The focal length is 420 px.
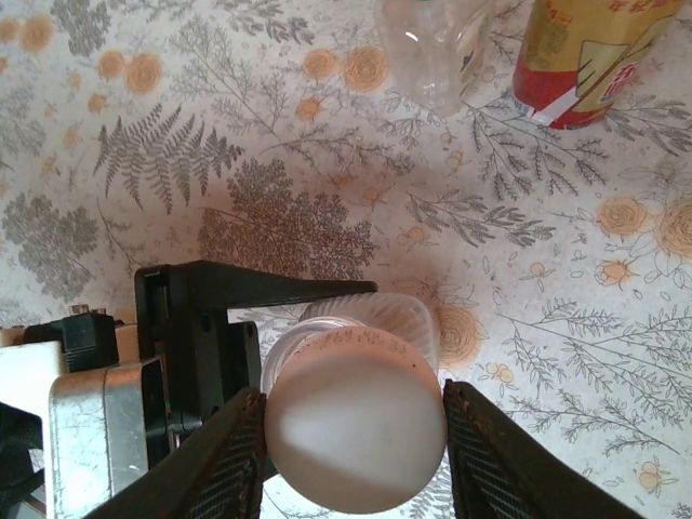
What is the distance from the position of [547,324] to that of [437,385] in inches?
8.93

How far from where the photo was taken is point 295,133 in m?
0.349

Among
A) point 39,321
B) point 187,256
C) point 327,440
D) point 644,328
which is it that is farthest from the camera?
point 39,321

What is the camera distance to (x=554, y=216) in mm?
294

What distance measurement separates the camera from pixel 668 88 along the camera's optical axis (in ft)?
0.931

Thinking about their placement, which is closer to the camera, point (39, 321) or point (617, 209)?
point (617, 209)

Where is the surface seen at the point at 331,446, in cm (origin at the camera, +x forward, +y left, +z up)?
(8.8, 0.3, -3.8)

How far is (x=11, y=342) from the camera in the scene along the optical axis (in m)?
0.119

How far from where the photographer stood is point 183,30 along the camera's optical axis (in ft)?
1.269

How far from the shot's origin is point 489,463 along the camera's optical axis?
0.066 meters

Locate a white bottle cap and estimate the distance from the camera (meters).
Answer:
(355,427), 0.088 meters

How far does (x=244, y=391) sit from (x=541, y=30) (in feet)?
0.768

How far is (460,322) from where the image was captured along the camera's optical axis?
30.3 cm

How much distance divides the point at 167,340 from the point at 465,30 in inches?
8.65

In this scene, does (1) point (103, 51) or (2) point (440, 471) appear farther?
(1) point (103, 51)

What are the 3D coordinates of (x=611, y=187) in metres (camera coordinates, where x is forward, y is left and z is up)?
(0.287, -0.181, 0.052)

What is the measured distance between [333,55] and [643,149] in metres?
0.242

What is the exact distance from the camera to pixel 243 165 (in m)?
0.358
